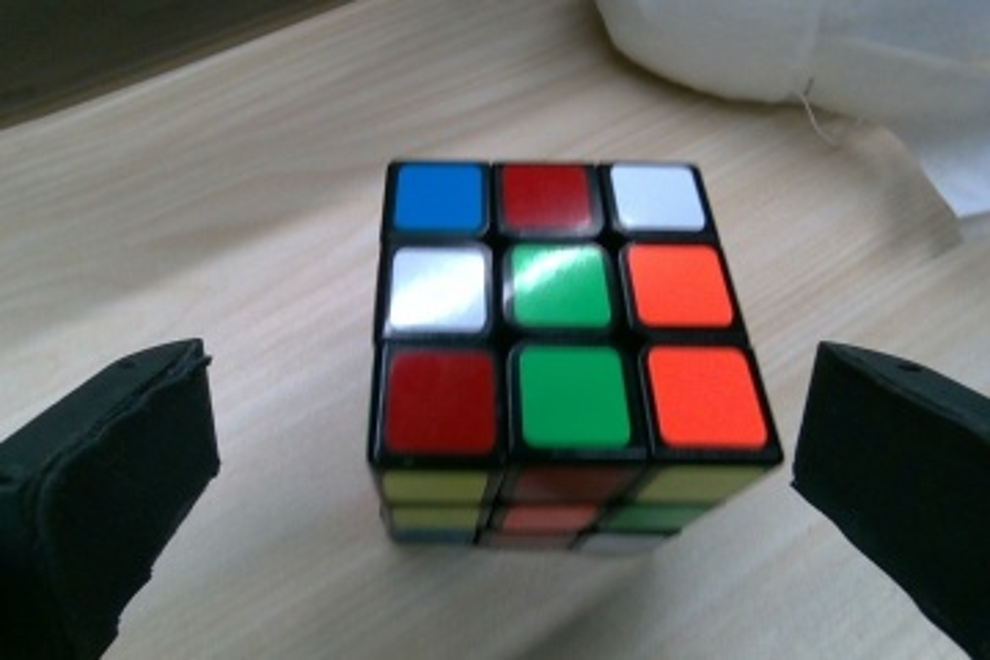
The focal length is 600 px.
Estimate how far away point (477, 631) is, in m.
0.119
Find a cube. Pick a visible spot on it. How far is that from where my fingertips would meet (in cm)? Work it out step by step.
Where the fingertips would meet: pixel (501, 369), depth ≈ 11.4 cm
Cube: pixel (573, 427), depth ≈ 8.0 cm
Forward = object depth - fingertip depth = 8.0 - 11.4 = -3.4 cm
Right of the fingertips ≈ 0.7 cm
Down from the fingertips ≈ 0.6 cm
Straight-line distance = √(forward² + right² + down²) = √((-3.4)² + 0.7² + 0.6²) = 3.5 cm
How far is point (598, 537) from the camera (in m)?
0.115
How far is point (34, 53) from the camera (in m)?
0.180
